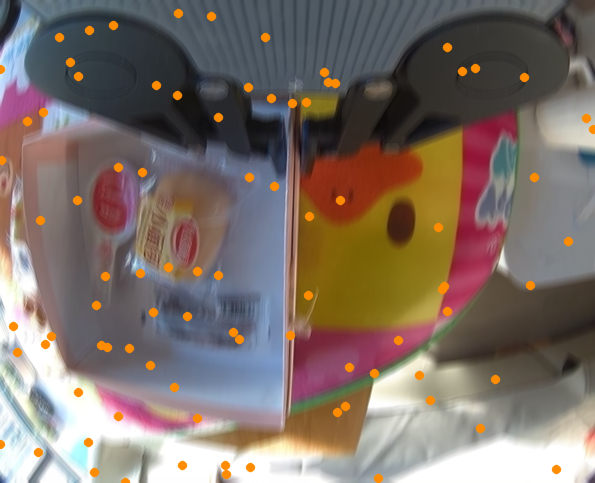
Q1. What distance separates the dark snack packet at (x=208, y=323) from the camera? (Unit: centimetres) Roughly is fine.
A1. The range from the camera to the dark snack packet at (x=208, y=323) is 18 centimeters.

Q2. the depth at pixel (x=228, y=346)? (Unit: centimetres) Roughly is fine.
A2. Seen from the camera, pixel (x=228, y=346) lies at a depth of 18 centimeters.

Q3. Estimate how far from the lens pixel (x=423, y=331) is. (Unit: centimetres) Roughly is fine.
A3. Pixel (x=423, y=331) is at a depth of 18 centimeters.

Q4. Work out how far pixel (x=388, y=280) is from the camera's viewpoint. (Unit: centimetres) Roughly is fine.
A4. The range from the camera to pixel (x=388, y=280) is 18 centimeters.

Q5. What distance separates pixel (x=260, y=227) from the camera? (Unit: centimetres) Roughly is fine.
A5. Seen from the camera, pixel (x=260, y=227) lies at a depth of 17 centimeters.

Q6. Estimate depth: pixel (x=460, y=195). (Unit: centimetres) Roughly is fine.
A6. Along the camera's viewing axis, pixel (x=460, y=195) is 16 centimeters out.

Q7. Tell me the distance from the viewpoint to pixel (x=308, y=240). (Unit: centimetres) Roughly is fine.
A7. The range from the camera to pixel (x=308, y=240) is 17 centimeters.

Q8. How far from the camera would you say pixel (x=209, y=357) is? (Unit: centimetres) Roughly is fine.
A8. Pixel (x=209, y=357) is at a depth of 18 centimeters.

